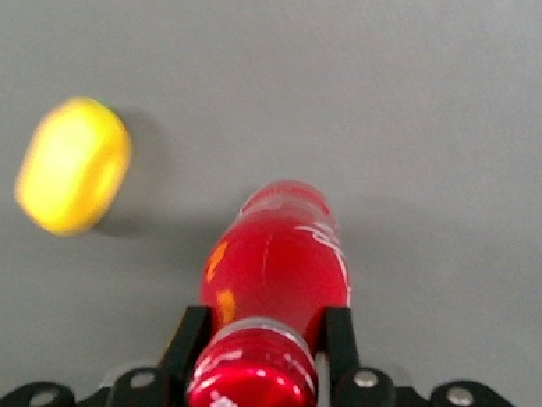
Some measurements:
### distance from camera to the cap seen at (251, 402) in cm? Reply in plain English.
Its depth is about 10.8cm.

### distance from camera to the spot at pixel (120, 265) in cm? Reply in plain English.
Its depth is about 35.8cm.

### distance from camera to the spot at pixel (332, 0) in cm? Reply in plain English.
Its depth is about 31.5cm.

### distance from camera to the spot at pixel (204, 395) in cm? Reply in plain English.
Its depth is about 10.9cm.

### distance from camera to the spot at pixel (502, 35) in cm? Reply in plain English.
Its depth is about 30.9cm.

